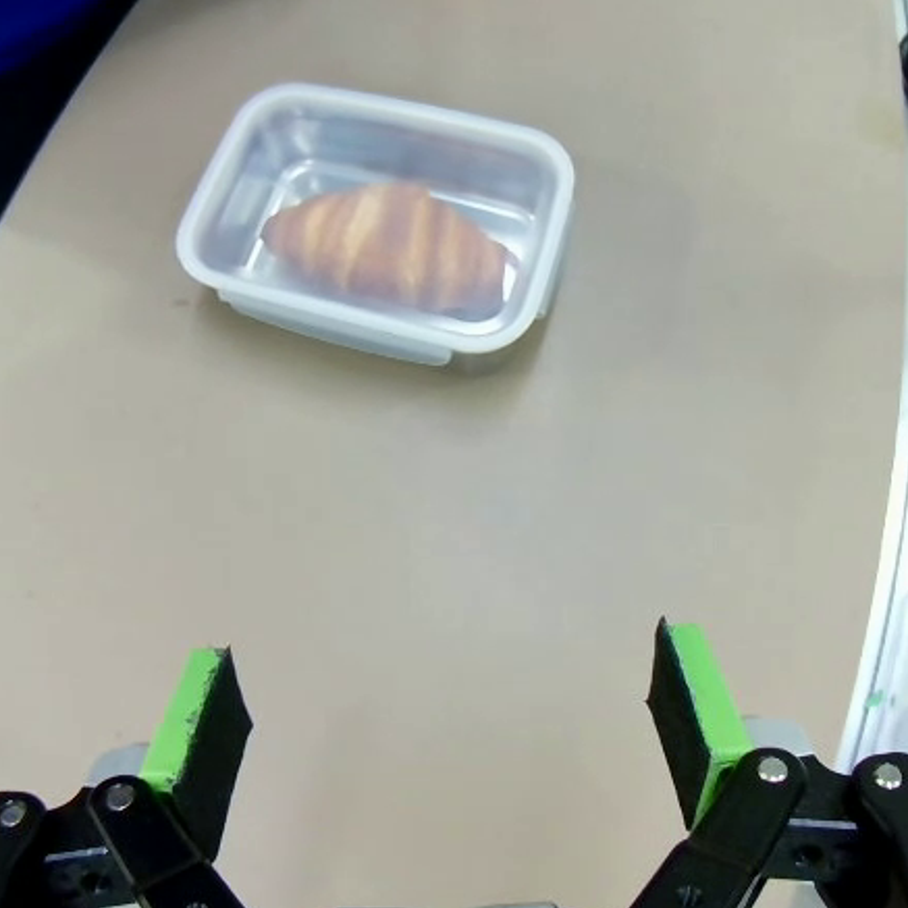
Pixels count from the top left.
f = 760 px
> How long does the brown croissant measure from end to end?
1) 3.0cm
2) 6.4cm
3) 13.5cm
3
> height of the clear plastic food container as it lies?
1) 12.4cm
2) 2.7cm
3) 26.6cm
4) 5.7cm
4
